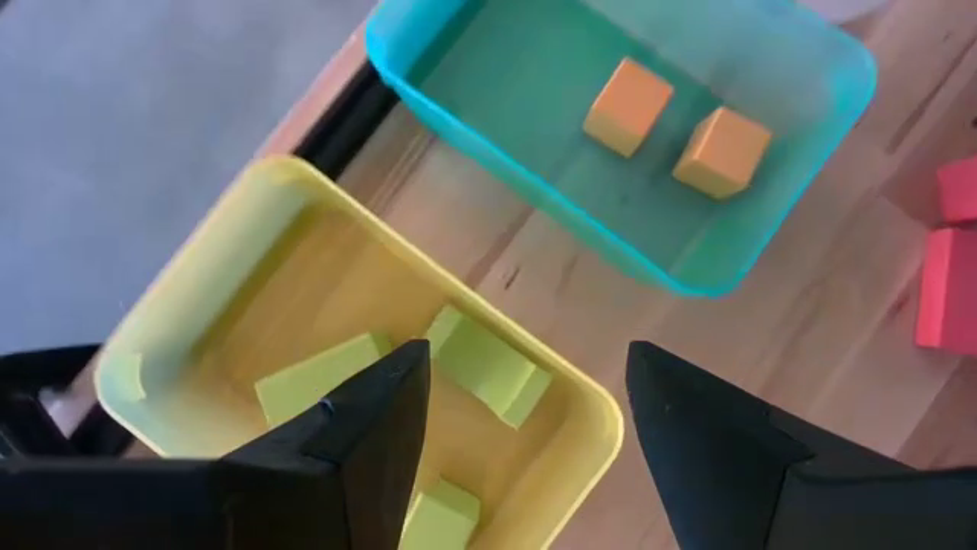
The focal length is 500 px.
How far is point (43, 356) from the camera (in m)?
0.254
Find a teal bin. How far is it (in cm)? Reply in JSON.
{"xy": [496, 66], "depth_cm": 26.7}
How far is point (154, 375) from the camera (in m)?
0.222
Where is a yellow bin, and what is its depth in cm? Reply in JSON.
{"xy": [293, 275], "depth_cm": 25.9}
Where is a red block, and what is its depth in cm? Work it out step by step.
Position in the image: (948, 300)
Edge pixels: (946, 229), (946, 349)
Apparent span = 349 - 229 = 120 px
Physical span: about 6.0 cm
Distance = focal length * physical span / apparent span = 500 * 6.0 / 120 = 25.0 cm
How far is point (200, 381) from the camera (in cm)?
25.1
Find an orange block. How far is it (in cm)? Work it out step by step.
Position in the image: (635, 93)
Edge pixels: (604, 142), (650, 73)
Apparent span = sqrt((650 - 604)^2 + (142 - 73)^2) = 83 px
Physical span: about 3.9 cm
Distance = focal length * physical span / apparent span = 500 * 3.9 / 83 = 23.5 cm
